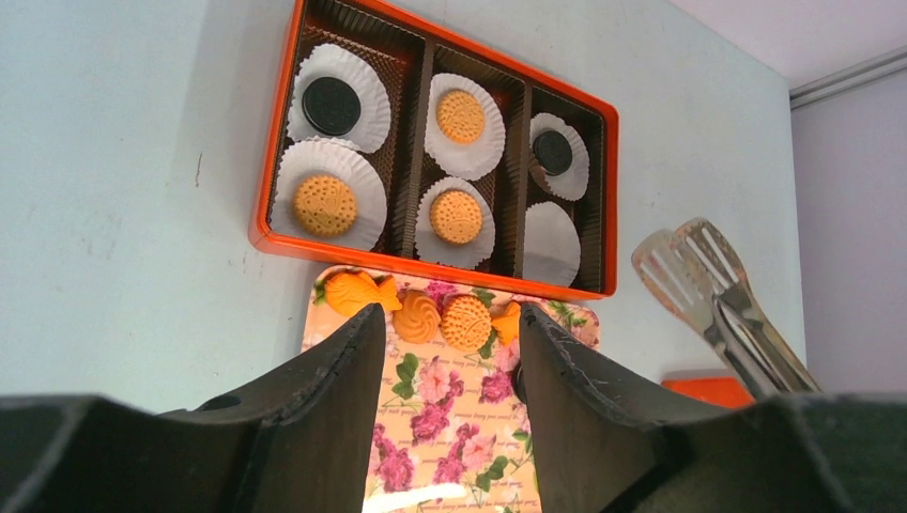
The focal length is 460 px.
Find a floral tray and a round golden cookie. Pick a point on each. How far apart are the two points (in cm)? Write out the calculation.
Floral tray: pixel (451, 440), depth ≈ 38.9 cm
Round golden cookie: pixel (461, 117), depth ≈ 42.4 cm
Offset across the image ≈ 28.6 cm
Depth offset = 42.4 − 38.9 = 3.5 cm
Straight-line distance = √(offset across the image² + depth offset²) = √(28.6² + 3.5²) = 28.8 cm
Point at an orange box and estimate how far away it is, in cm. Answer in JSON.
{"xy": [411, 48], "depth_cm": 39.0}
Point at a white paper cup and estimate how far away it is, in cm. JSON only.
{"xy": [332, 63], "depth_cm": 36.9}
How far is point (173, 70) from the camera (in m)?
0.322
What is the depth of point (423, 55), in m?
0.380
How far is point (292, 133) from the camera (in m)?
0.343
